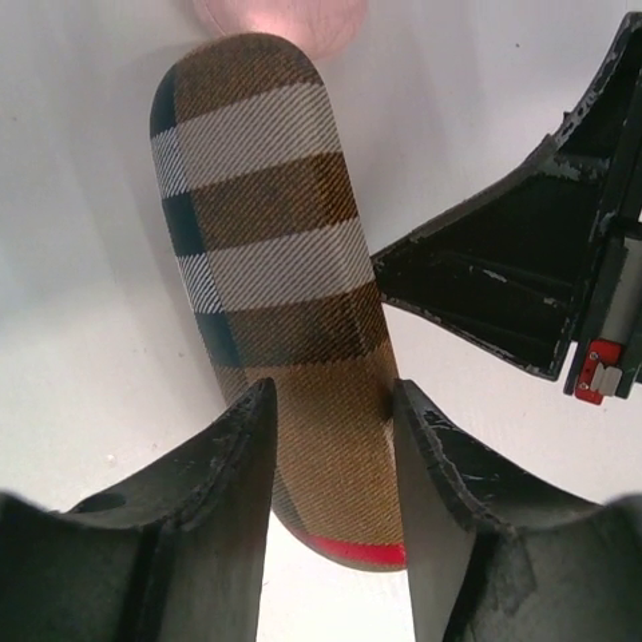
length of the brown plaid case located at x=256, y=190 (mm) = 142
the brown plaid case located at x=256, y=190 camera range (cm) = 13.8
